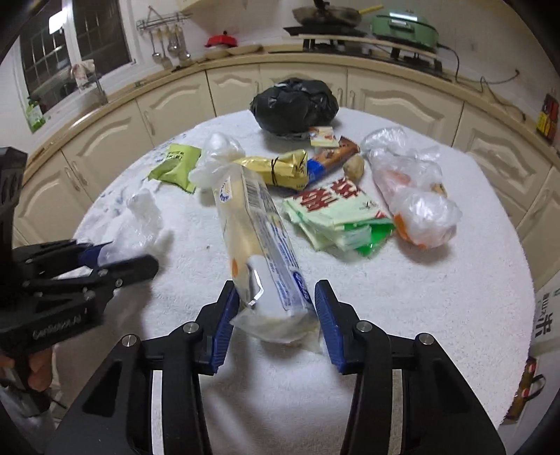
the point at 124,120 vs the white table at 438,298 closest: white table at 438,298
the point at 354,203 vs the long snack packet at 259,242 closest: long snack packet at 259,242
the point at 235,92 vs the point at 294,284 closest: point at 294,284
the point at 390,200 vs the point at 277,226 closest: point at 277,226
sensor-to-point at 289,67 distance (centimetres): 67.3
